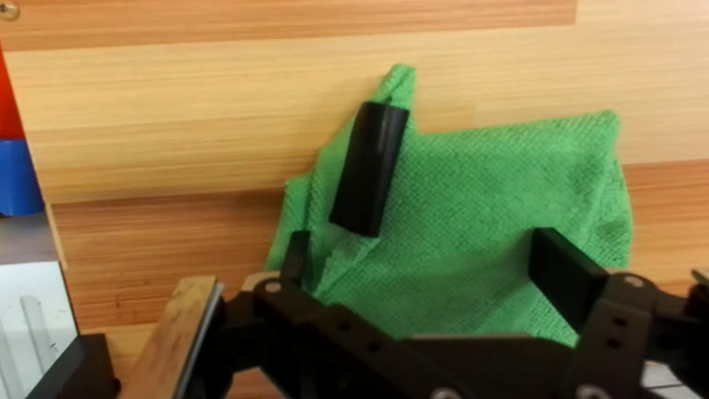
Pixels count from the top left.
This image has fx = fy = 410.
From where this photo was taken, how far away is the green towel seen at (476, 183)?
Approx. 0.157 m.
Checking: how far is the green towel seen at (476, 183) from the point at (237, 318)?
Approx. 0.100 m.
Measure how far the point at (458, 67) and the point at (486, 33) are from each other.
Approx. 0.016 m.
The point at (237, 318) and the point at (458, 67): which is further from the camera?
The point at (458, 67).
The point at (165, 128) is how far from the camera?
Approx. 0.163 m.
